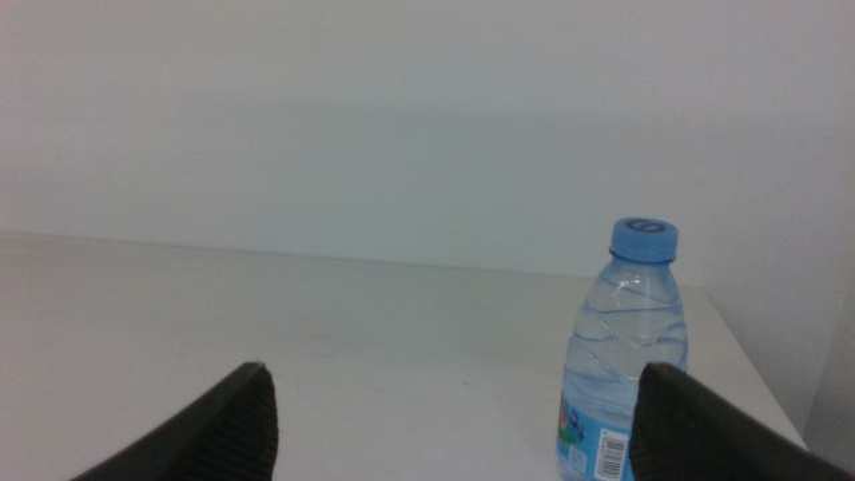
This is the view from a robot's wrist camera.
What's the remaining forward stroke to the blue cap?
A. 18.4 cm
B. 33.2 cm
A
What distance is the bottle from the robot's fingertips?
A. 10.1 cm
B. 21.6 cm
C. 4.8 cm
D. 2.2 cm
B
L/R offset to the blue cap from the tips?
A. left by 10.0 cm
B. right by 10.0 cm
B
